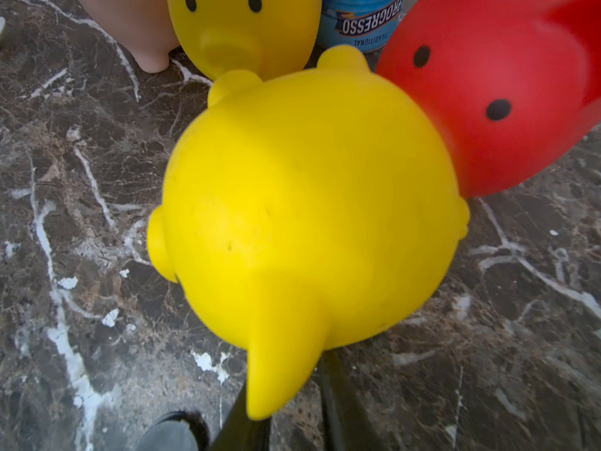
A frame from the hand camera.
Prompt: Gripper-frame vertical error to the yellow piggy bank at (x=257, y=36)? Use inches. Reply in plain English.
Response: For the arm to point straight at the yellow piggy bank at (x=257, y=36), its up/down shift in the tool frame is 4.5 inches up.

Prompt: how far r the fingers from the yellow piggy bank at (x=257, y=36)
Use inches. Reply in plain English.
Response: The distance separating the yellow piggy bank at (x=257, y=36) from the fingertips is 6.3 inches.

